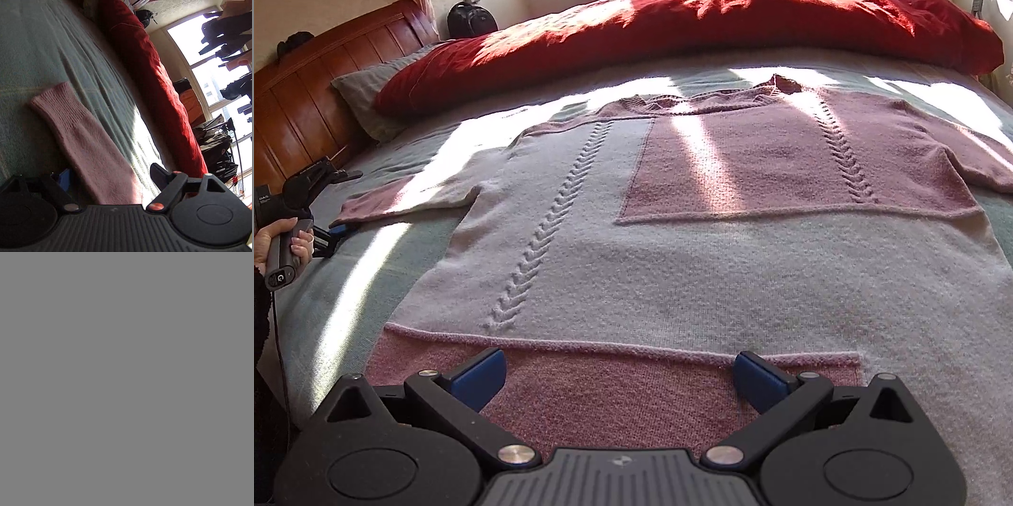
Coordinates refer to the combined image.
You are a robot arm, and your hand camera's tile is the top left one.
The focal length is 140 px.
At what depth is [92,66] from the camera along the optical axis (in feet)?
0.956

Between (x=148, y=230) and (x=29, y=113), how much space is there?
13.3cm

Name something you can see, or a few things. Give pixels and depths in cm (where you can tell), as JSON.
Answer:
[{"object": "drying rack", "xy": [238, 151]}, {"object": "ribbed cuff", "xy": [55, 98], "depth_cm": 14.4}, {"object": "green bed cover", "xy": [9, 77], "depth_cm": 10.3}]

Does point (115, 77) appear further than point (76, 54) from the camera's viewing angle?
Yes

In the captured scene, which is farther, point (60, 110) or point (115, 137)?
point (115, 137)

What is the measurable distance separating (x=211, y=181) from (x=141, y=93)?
0.544m

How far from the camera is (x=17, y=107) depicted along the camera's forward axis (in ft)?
0.342

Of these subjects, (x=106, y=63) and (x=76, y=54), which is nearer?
(x=76, y=54)

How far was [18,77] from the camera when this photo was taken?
0.114 m

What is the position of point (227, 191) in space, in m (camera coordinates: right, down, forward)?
(0.060, 0.037, 0.062)

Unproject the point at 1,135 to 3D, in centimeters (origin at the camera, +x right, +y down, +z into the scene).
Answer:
(-9.7, 0.7, 8.2)

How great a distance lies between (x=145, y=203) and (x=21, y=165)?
0.213 meters

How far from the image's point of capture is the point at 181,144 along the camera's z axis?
609 millimetres

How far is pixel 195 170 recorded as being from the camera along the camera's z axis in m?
0.638

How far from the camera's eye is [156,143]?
0.482 m

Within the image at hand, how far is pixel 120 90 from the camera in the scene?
0.390 metres

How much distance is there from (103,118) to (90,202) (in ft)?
0.464

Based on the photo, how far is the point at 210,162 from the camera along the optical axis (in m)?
1.398
